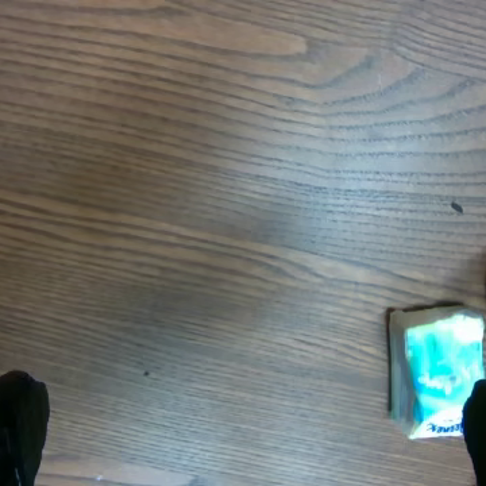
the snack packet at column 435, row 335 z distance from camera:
249 mm
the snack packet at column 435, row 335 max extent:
74 mm
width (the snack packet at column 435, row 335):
52 mm
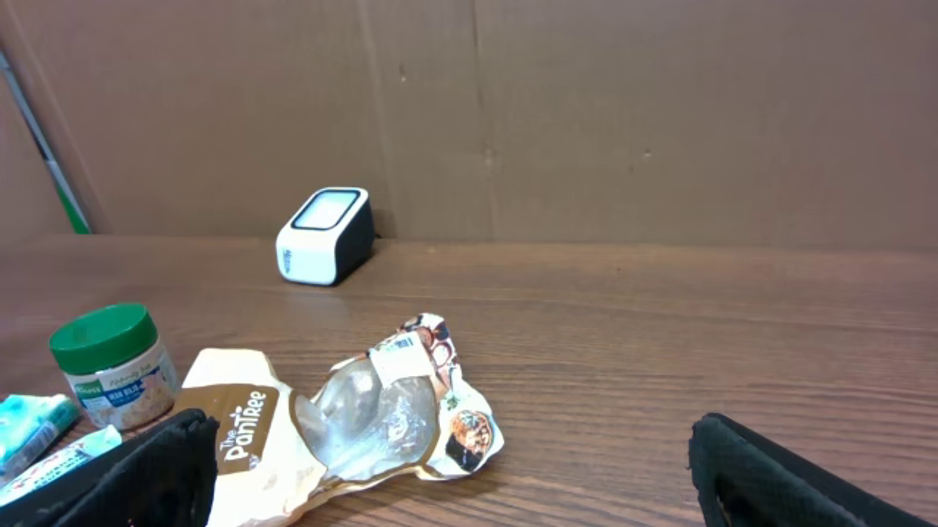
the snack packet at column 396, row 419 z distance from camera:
307 mm
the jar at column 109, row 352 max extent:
98 mm
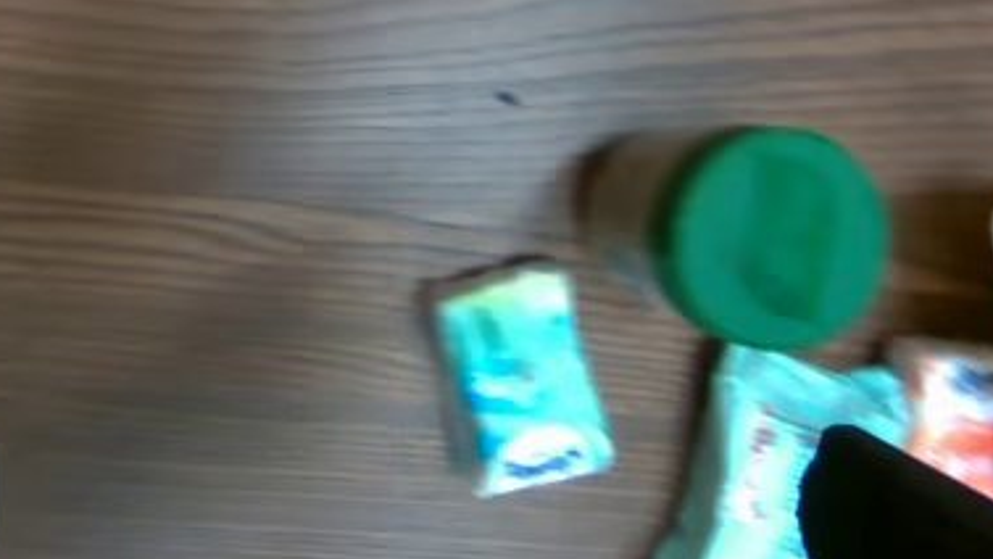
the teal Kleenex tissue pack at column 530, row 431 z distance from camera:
292 mm
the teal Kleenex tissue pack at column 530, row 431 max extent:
75 mm
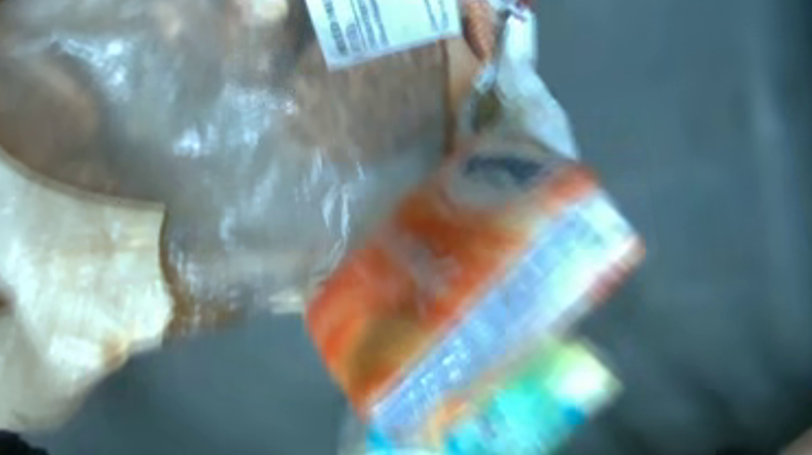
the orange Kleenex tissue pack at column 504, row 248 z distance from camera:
148 mm
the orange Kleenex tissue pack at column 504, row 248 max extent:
71 mm
